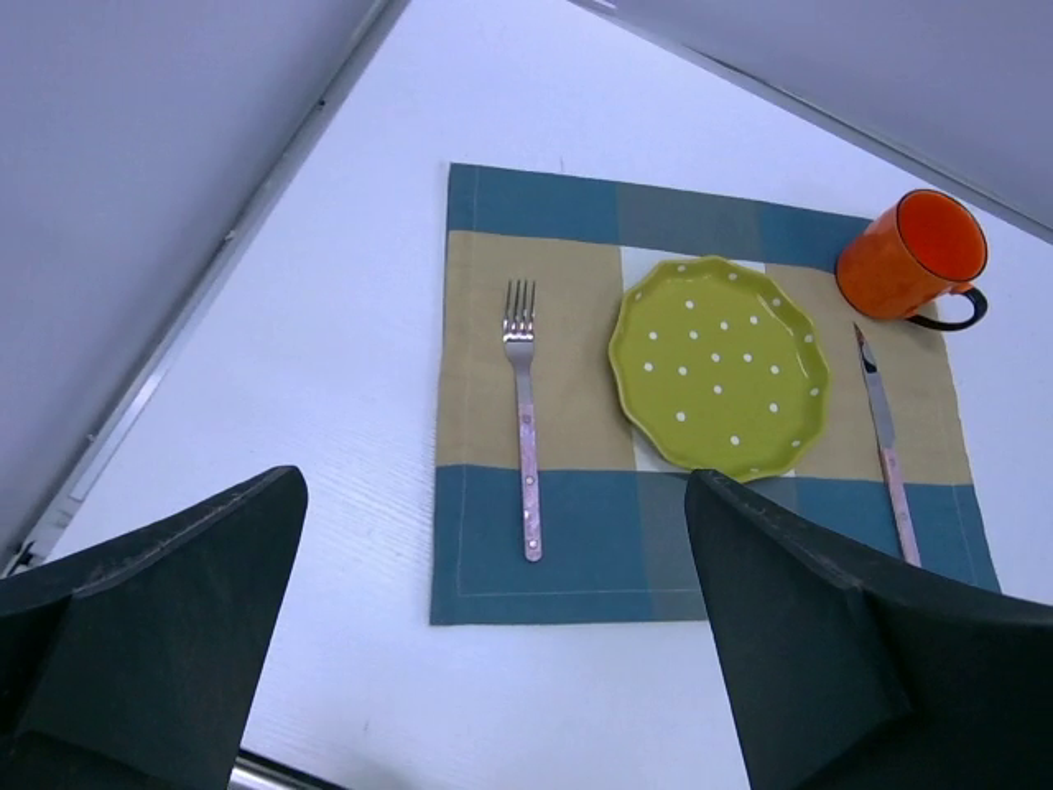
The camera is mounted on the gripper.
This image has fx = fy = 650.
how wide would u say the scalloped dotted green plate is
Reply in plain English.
The width of the scalloped dotted green plate is 19.1 centimeters.

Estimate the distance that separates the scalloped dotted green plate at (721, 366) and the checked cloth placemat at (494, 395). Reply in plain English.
Measured point to point, the scalloped dotted green plate and the checked cloth placemat are 19.3 centimeters apart.

